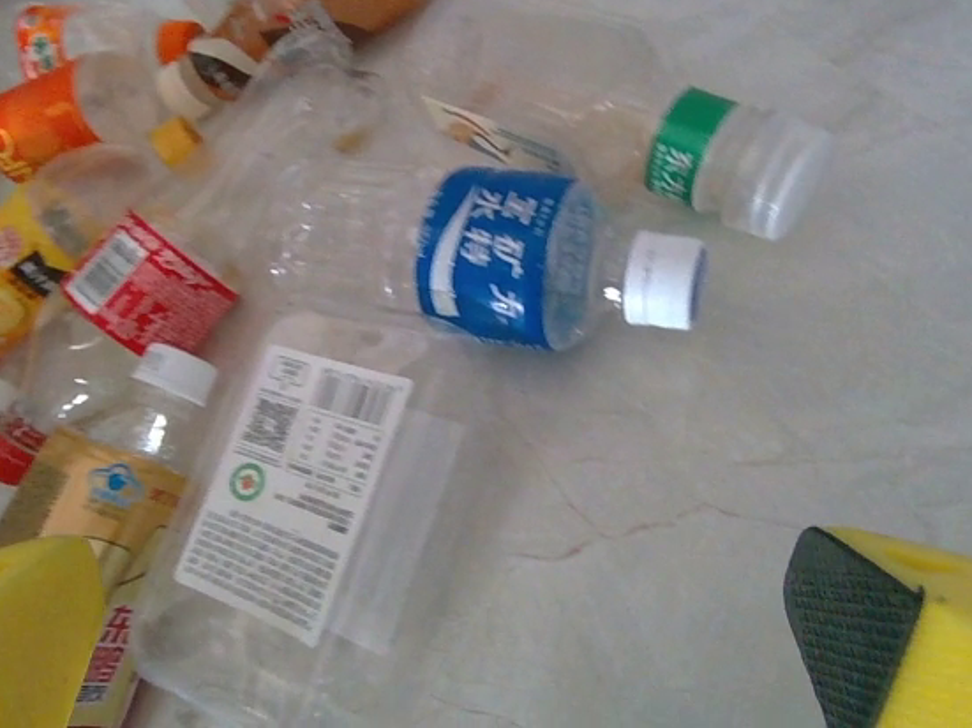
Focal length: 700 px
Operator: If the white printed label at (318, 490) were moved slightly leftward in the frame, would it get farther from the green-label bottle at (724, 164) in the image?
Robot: yes
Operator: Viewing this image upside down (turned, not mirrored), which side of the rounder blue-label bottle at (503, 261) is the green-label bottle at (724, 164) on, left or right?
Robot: left
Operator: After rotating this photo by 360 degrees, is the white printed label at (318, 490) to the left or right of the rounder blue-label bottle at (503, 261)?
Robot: left
